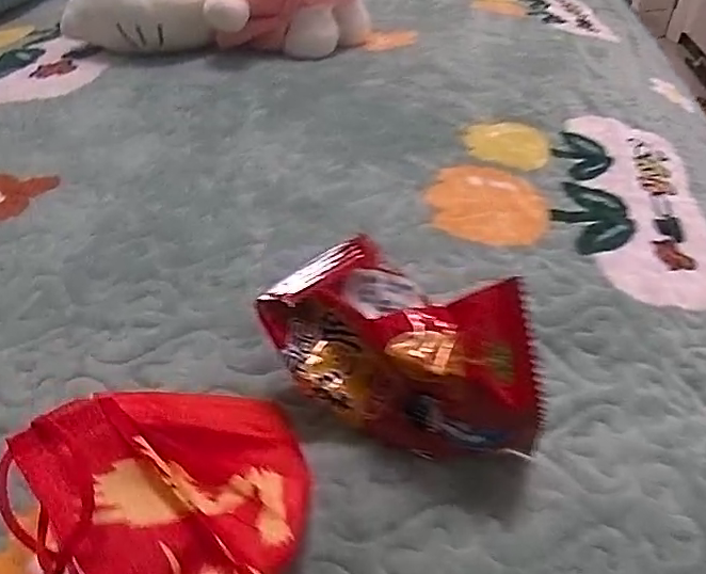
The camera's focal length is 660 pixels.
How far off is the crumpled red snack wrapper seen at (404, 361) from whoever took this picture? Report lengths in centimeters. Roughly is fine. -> 22
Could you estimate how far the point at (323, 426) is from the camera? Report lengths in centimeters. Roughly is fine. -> 25
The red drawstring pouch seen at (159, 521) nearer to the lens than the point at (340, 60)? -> Yes.
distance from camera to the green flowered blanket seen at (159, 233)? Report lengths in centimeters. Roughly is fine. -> 36
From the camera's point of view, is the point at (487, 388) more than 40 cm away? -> No.
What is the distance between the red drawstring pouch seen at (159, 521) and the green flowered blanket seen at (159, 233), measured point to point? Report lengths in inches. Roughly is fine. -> 8
